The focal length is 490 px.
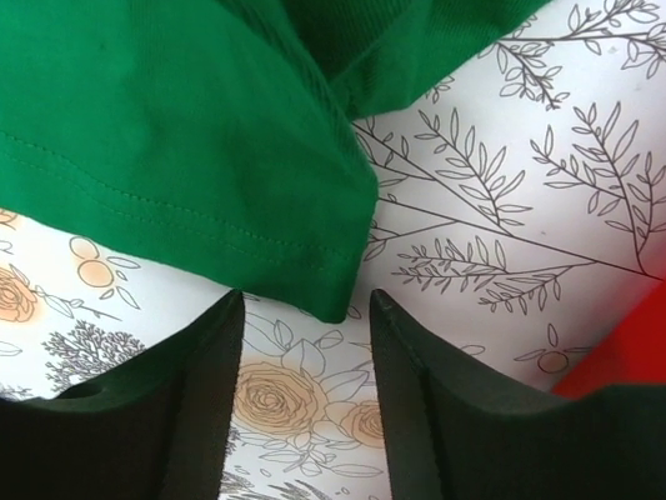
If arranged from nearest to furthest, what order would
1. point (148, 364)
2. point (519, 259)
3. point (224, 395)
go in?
point (148, 364)
point (224, 395)
point (519, 259)

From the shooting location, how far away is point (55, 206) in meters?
0.144

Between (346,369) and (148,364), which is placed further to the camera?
(346,369)

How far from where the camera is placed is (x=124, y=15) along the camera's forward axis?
109mm

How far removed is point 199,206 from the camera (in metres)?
0.138

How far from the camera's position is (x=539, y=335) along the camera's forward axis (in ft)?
0.502

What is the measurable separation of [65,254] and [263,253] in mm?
69

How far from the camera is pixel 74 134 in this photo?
0.130 m

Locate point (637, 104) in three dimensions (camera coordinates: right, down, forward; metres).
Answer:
(0.070, -0.033, 0.114)

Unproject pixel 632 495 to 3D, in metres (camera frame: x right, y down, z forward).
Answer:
(0.020, 0.016, 0.033)

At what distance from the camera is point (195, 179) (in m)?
0.133

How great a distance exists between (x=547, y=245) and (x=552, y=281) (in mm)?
13

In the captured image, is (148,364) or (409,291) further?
(409,291)

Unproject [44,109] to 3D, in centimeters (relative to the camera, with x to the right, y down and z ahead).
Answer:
(-7.8, -3.8, 12.8)

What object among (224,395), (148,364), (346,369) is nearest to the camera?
(148,364)

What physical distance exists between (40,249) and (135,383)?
0.342 ft

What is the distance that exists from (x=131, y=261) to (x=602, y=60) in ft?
0.461

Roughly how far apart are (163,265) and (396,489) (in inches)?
3.81

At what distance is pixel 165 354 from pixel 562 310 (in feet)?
0.372

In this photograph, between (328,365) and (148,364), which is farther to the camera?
(328,365)

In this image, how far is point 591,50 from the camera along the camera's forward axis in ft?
0.358

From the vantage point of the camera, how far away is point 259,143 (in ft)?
0.408

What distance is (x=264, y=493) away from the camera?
8.56 inches
